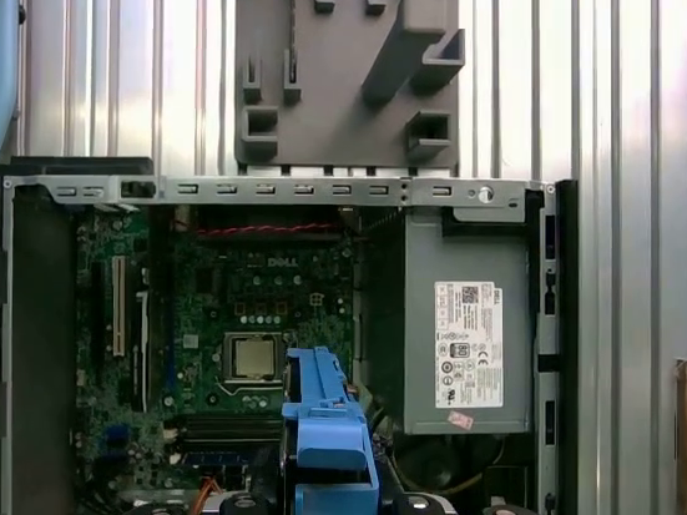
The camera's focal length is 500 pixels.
How wide is the white sticker at pixel (469, 308), so I know how far to open the claw (inches)? Answer in JSON.
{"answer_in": 1.6}
What size is the white sticker at pixel (469, 308) along its longest edge (inches)? Answer in JSON.
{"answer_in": 3.0}
Camera-to-white sticker at pixel (469, 308) range (inches)? Answer in JSON.
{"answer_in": 11.9}
Need depth of the grey metal box at pixel (419, 258) from the camera. In inches, please. Answer in JSON.
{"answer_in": 11.9}
